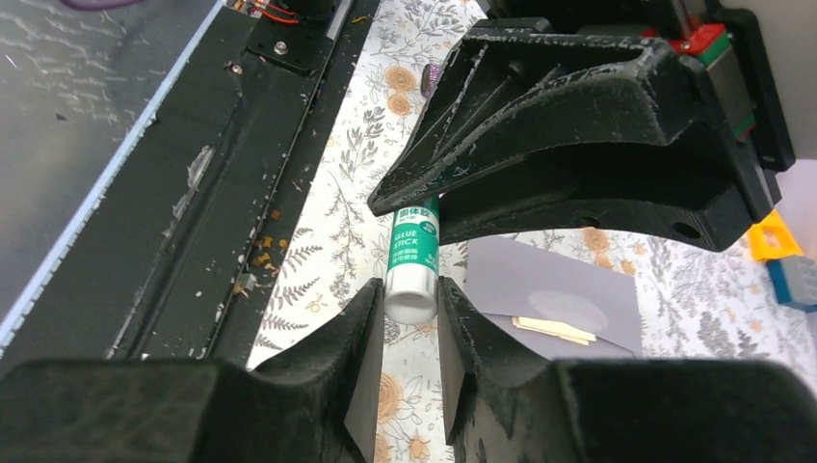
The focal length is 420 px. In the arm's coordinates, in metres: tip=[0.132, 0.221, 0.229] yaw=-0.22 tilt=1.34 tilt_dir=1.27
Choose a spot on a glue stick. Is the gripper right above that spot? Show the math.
Glue stick: pixel (409, 304)
Going straight down, the gripper lands at: (410, 287)
Gap right in the picture ≈ -0.001 m
Gap up in the picture ≈ -0.007 m
Picture right, in the arm's axes = (cos(yaw), sin(yaw)) = (cos(-0.22), sin(-0.22)) = (0.976, -0.218)
Picture up, in the arm's axes = (-sin(yaw), cos(yaw)) = (0.218, 0.976)
Move = gap right · picture right + gap up · picture up = -0.001 · (0.976, -0.218) + (-0.007) · (0.218, 0.976) = (-0.003, -0.007) m
Target = tip + move = (0.132, 0.221) + (-0.003, -0.007) = (0.129, 0.214) m
Length of the move = √((-0.003)² + (-0.007)²) = 0.008 m
Lined up (within 0.02 m)? 0.008 < 0.02, so yes
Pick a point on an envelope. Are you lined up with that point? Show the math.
Envelope: pixel (532, 284)
Going straight down, the gripper lands at: (410, 287)
Gap right in the picture ≈ 0.216 m
Gap up in the picture ≈ 0.101 m
Picture right, in the arm's axes = (cos(yaw), sin(yaw)) = (cos(-0.22), sin(-0.22)) = (0.976, -0.218)
Picture up, in the arm's axes = (-sin(yaw), cos(yaw)) = (0.218, 0.976)
Move = gap right · picture right + gap up · picture up = 0.216 · (0.976, -0.218) + 0.101 · (0.218, 0.976) = (0.233, 0.051) m
Target = tip + move = (0.132, 0.221) + (0.233, 0.051) = (0.365, 0.272) m
Length of the move = √(0.233² + 0.051²) = 0.239 m
Lined up (within 0.02 m)? 0.239 ≥ 0.02, so no
